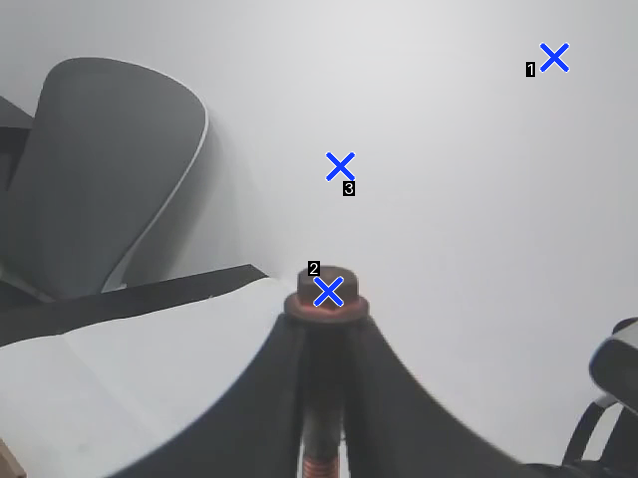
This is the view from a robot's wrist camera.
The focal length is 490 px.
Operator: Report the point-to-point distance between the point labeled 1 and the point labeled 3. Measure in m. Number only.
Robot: 0.330
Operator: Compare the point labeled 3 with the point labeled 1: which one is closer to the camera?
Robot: point labeled 1
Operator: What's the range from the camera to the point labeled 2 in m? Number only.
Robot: 0.103
